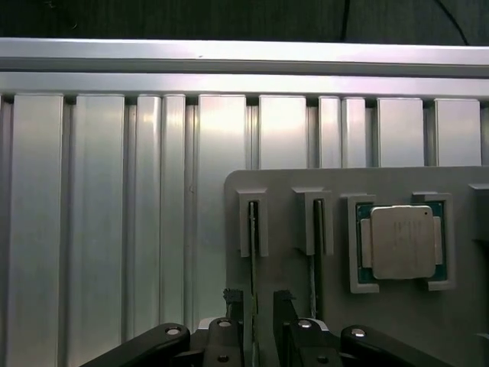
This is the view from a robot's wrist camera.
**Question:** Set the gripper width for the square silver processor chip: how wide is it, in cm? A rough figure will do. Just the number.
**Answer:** 4

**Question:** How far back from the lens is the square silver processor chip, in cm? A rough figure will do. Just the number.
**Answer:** 18

